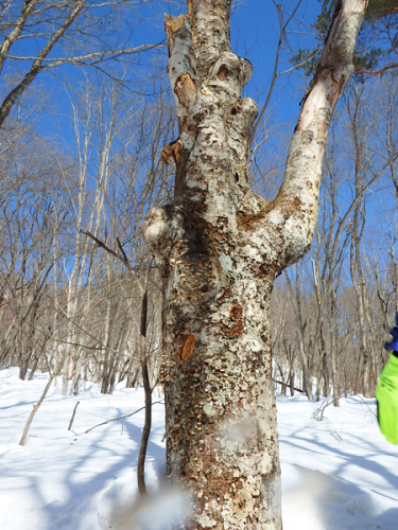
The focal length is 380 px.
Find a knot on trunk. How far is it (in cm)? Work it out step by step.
Position in the image: (161, 230)
Endpoints: (157, 258), (167, 205)
Size in the image = √((167 - 157)² + (258 - 205)²) = 54 px
True size ≈ 15.0 cm
Depth = focal length × true size / size in the image = 380 × 15.0 / 54 = 105.6 cm
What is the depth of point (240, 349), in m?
0.953
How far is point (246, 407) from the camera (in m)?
0.918
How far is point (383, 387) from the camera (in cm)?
87.4
